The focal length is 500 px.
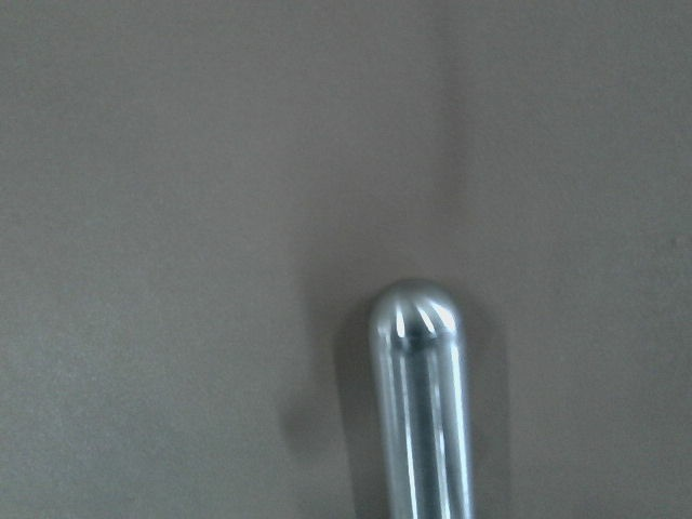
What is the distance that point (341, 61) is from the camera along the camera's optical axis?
0.12m

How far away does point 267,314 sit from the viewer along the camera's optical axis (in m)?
0.14

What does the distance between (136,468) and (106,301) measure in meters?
0.06

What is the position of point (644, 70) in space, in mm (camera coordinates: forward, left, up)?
(115, -69, 44)

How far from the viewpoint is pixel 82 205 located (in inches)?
5.07

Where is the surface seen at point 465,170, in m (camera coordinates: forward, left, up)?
(0.124, -0.029, 0.023)

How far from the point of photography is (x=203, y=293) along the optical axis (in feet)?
0.45

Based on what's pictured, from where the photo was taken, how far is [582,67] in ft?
0.38

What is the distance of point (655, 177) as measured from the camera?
12.5cm

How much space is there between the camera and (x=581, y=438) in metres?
0.15

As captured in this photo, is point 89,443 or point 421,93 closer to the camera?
point 421,93

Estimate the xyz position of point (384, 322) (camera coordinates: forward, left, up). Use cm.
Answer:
(13.3, -1.0, -1.6)

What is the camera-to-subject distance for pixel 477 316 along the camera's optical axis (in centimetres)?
13.9

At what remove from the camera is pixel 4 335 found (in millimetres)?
144

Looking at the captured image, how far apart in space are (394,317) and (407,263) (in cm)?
1.5

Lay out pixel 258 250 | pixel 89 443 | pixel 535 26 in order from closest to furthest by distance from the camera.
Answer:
pixel 535 26
pixel 258 250
pixel 89 443

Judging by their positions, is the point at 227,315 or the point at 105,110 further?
the point at 227,315

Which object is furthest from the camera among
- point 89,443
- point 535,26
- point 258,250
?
point 89,443

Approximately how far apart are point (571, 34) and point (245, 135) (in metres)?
0.08

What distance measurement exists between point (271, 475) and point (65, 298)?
82 mm

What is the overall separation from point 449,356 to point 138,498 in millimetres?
114

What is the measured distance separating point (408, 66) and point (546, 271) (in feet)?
0.21

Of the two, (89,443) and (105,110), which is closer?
(105,110)
